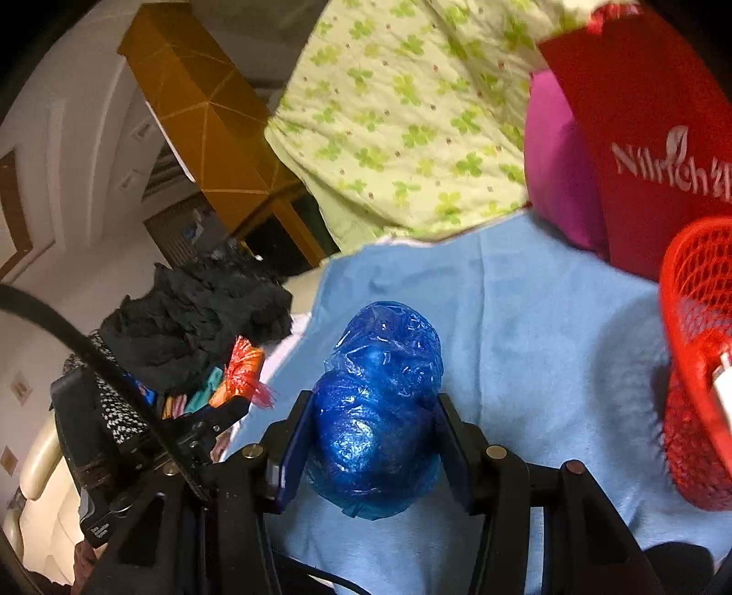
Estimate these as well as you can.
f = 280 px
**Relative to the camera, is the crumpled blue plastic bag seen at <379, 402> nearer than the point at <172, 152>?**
yep

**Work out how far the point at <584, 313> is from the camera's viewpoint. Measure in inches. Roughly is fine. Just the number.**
11

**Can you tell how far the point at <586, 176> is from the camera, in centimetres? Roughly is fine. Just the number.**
27

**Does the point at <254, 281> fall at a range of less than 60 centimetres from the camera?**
nope

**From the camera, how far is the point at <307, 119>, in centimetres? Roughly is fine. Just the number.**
94

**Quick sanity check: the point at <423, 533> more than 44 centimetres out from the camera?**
nope

